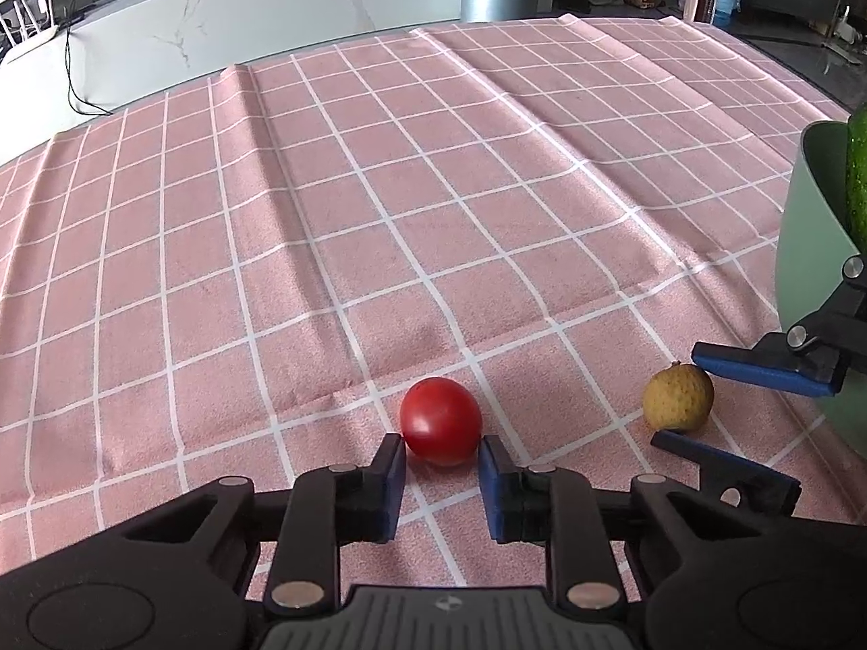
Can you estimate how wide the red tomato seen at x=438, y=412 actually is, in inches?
1.0in
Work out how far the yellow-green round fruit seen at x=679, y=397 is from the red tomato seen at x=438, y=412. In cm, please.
8.2cm
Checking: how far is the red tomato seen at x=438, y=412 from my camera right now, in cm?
15.4cm
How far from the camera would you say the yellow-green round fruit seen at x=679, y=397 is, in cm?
15.9cm
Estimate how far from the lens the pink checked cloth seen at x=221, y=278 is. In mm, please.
217mm
